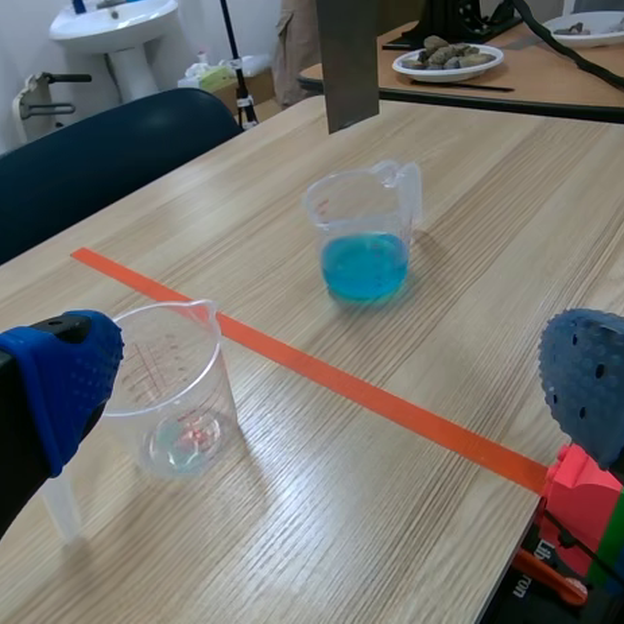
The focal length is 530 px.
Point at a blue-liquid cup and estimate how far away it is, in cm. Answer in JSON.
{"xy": [359, 254], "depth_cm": 42.4}
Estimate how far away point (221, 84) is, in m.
2.249
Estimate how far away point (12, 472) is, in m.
0.084
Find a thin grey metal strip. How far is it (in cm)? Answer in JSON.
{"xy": [347, 0], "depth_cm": 32.0}
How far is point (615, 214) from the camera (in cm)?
50.0
